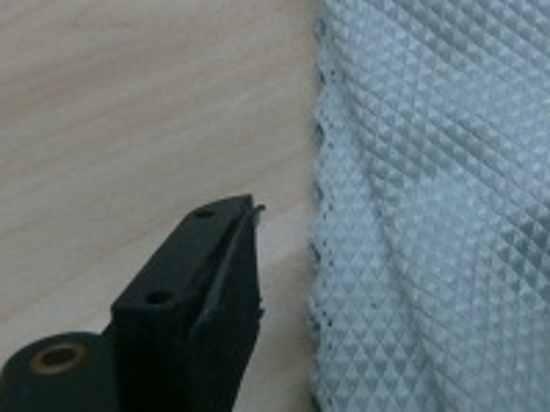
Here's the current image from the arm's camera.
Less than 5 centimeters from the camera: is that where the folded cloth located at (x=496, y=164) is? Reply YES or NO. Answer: NO
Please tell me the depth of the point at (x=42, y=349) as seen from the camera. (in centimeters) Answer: 7.2 centimeters
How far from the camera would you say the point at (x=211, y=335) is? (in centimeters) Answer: 7.6 centimeters
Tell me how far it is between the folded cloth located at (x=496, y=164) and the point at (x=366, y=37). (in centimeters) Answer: 3.5 centimeters
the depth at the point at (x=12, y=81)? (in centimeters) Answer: 15.7 centimeters
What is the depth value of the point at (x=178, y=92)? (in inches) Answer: 5.7 inches
